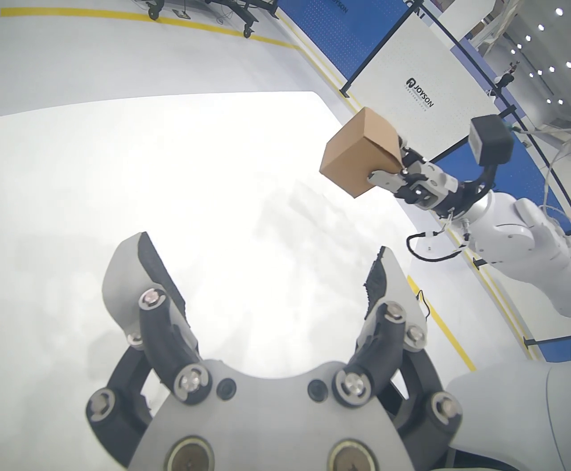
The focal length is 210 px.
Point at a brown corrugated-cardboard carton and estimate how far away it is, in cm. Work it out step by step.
Location: (366, 146)
Opposite edges: (336, 183), (392, 127)
Apparent size = √((392 − 336)² + (183 − 127)²) = 79 px
Actual size ≈ 11.2 cm
Distance from the camera = focal length × actual size / apparent size = 210 × 11.2 / 79 = 29.8 cm
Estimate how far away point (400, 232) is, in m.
0.625
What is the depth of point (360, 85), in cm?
266.3
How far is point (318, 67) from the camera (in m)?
2.759
